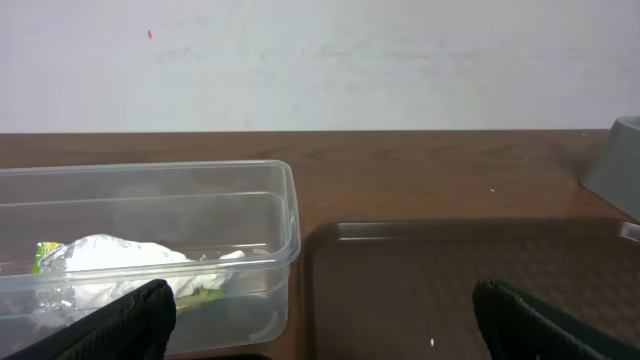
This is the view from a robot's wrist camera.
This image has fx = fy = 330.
the brown tray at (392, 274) L/R of the jaws: right
depth of the brown tray (inches): 12.5
